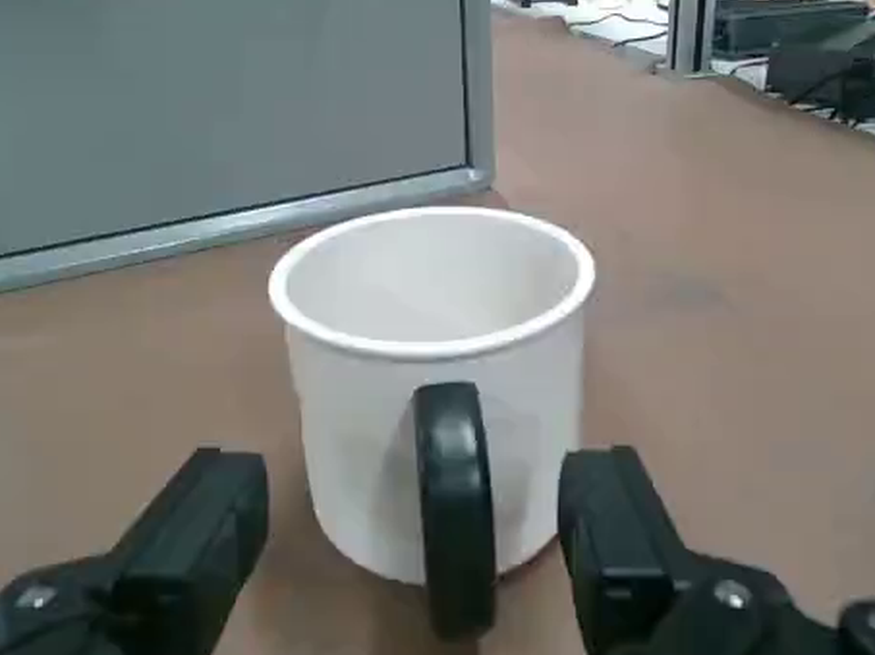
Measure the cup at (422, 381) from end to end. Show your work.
Actual size: about 11.7 cm
Opposite edges: (404, 580), (438, 207)
Apparent size = sqrt((438 - 404)^2 + (580 - 207)^2) = 375 px
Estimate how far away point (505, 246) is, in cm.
25.2
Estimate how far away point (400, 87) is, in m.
0.49
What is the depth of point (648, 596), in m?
0.10
